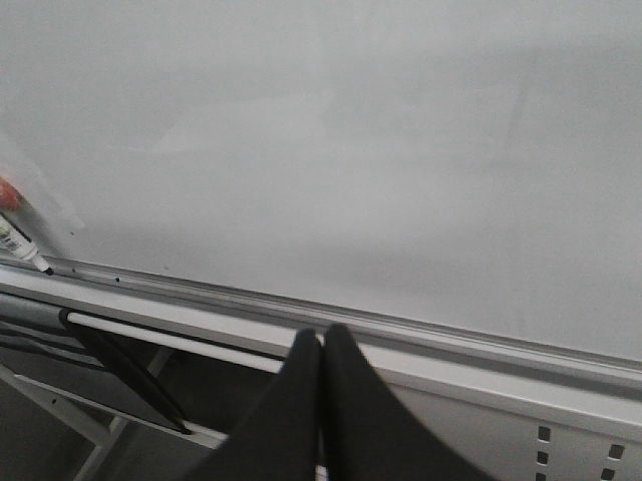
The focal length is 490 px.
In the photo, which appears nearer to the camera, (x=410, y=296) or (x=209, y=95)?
(x=209, y=95)

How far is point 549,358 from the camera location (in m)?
0.245

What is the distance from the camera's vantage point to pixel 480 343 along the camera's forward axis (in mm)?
258

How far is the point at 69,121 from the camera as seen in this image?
0.817ft

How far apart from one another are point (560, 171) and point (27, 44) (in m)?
0.229

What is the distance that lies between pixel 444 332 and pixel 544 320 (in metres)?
0.052

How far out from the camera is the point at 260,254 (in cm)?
27.0

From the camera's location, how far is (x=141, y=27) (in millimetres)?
191

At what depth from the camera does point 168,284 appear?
339mm

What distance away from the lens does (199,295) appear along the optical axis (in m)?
0.327

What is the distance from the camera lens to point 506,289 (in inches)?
8.93

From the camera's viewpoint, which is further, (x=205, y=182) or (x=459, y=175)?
(x=205, y=182)

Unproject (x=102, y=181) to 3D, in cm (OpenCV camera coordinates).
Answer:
(-12.5, -2.7, 27.7)

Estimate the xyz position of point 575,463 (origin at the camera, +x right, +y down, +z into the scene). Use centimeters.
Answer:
(16.5, 15.4, 32.7)

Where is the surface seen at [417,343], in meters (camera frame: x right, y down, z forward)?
(0.052, 0.064, 0.277)

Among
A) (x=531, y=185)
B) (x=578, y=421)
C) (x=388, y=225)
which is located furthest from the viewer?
(x=578, y=421)

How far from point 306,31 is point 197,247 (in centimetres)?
16.0

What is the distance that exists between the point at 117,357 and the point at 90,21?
0.467 meters

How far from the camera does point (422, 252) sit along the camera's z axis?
227 mm

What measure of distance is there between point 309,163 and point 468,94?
0.074 m

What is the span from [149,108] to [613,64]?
0.179 m

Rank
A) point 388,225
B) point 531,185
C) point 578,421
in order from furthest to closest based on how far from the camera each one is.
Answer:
point 578,421
point 388,225
point 531,185
